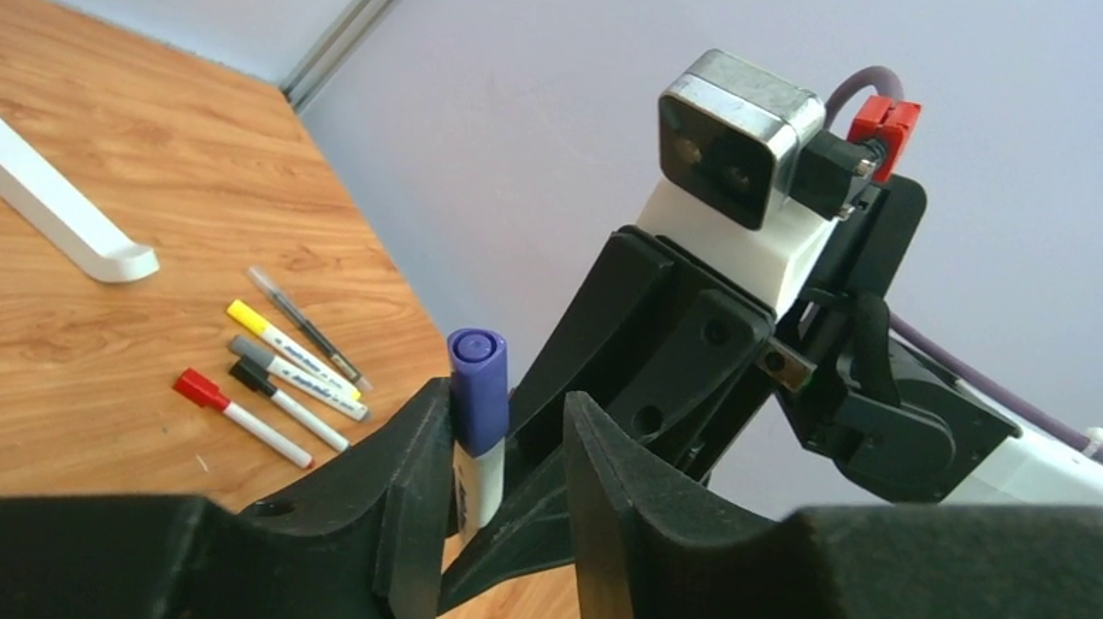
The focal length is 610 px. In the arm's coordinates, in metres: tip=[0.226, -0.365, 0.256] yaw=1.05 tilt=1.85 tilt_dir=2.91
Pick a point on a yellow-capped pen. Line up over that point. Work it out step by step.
Yellow-capped pen: at (244, 315)
Where the gripper would land: below the image
Error right in the image ≈ -0.057 m
Error up in the image ≈ 0.283 m
Image right, in the arm's axes = (cos(yaw), sin(yaw)) = (cos(1.05), sin(1.05)) = (0.498, 0.867)
Image up, in the arm's axes = (-sin(yaw), cos(yaw)) = (-0.867, 0.498)
Move = error right × image right + error up × image up = -0.057 × (0.498, 0.867) + 0.283 × (-0.867, 0.498) = (-0.274, 0.092) m
Goal = tip + move = (0.226, -0.365) + (-0.274, 0.092) = (-0.048, -0.273) m
Length of the move = √((-0.274)² + 0.092²) = 0.289 m
Lined up before the move (within 0.02 m)? 0.289 ≥ 0.02, so no
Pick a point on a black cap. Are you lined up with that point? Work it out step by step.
Black cap: at (248, 371)
Where the gripper would land: below the image
Error right in the image ≈ -0.029 m
Error up in the image ≈ 0.236 m
Image right, in the arm's axes = (cos(yaw), sin(yaw)) = (cos(1.05), sin(1.05)) = (0.498, 0.867)
Image up, in the arm's axes = (-sin(yaw), cos(yaw)) = (-0.867, 0.498)
Move = error right × image right + error up × image up = -0.029 × (0.498, 0.867) + 0.236 × (-0.867, 0.498) = (-0.219, 0.092) m
Goal = tip + move = (0.226, -0.365) + (-0.219, 0.092) = (0.007, -0.273) m
Length of the move = √((-0.219)² + 0.092²) = 0.238 m
Lined up (within 0.02 m)? 0.238 ≥ 0.02, so no
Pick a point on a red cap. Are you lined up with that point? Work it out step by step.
Red cap: at (194, 385)
Where the gripper would land: below the image
Error right in the image ≈ -0.050 m
Error up in the image ≈ 0.194 m
Image right, in the arm's axes = (cos(yaw), sin(yaw)) = (cos(1.05), sin(1.05)) = (0.498, 0.867)
Image up, in the arm's axes = (-sin(yaw), cos(yaw)) = (-0.867, 0.498)
Move = error right × image right + error up × image up = -0.050 × (0.498, 0.867) + 0.194 × (-0.867, 0.498) = (-0.193, 0.053) m
Goal = tip + move = (0.226, -0.365) + (-0.193, 0.053) = (0.033, -0.312) m
Length of the move = √((-0.193)² + 0.053²) = 0.200 m
Lined up (within 0.02 m)? 0.200 ≥ 0.02, so no
